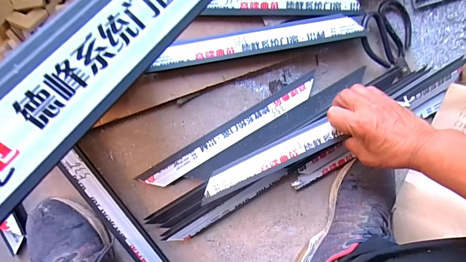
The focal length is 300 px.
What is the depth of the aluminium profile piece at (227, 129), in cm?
49.8
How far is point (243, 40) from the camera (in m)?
0.450
